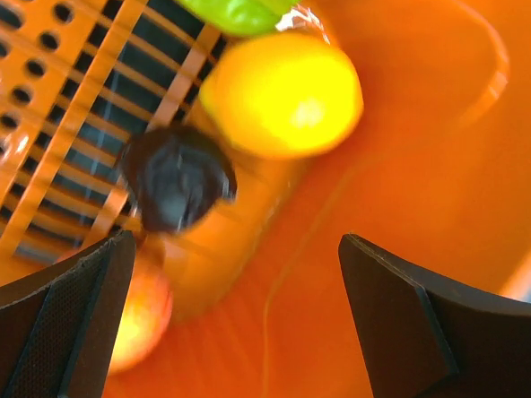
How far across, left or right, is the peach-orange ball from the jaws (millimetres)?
Left: 50 millimeters

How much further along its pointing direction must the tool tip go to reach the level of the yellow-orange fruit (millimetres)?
60 millimeters

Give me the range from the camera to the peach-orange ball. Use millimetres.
180 millimeters

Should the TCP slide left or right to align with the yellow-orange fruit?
Right

